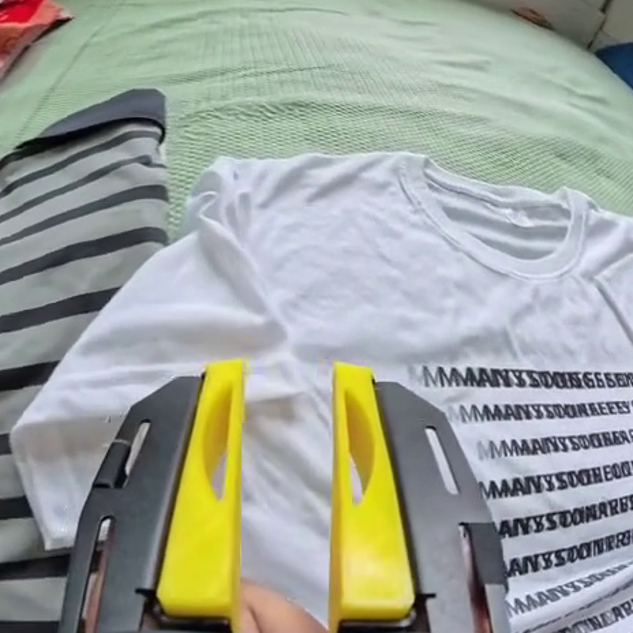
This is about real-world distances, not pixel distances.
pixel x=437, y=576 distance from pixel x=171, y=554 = 5 centimetres
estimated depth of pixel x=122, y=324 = 19 centimetres
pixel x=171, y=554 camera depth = 6 centimetres
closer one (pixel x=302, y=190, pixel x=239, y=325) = pixel x=239, y=325
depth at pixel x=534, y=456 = 23 centimetres
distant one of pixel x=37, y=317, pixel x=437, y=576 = pixel x=37, y=317
